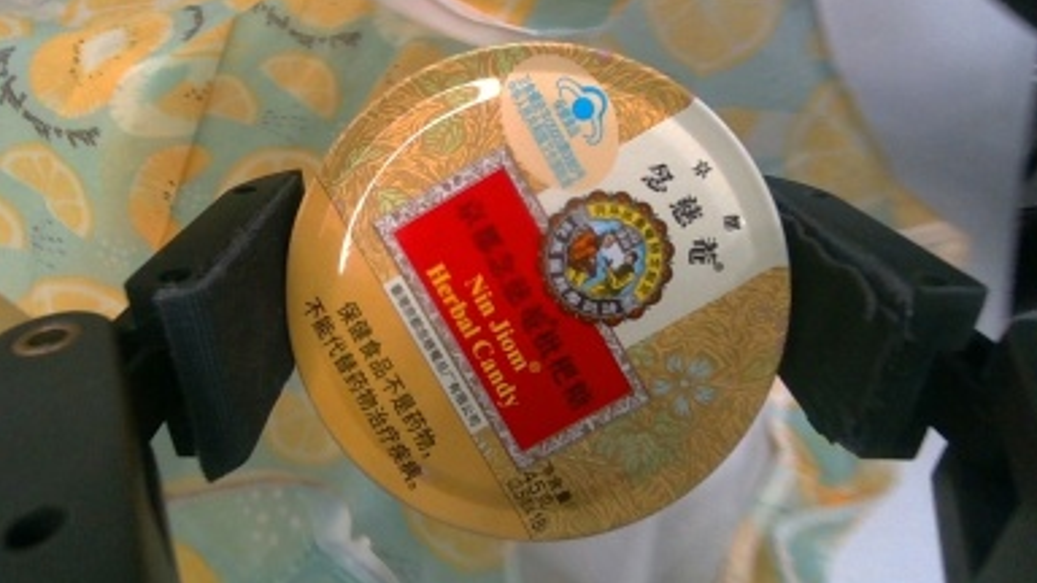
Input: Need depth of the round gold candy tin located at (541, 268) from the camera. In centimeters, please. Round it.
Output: It's 7cm away.
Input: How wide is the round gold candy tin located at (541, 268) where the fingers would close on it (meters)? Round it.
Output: Around 0.06m across.
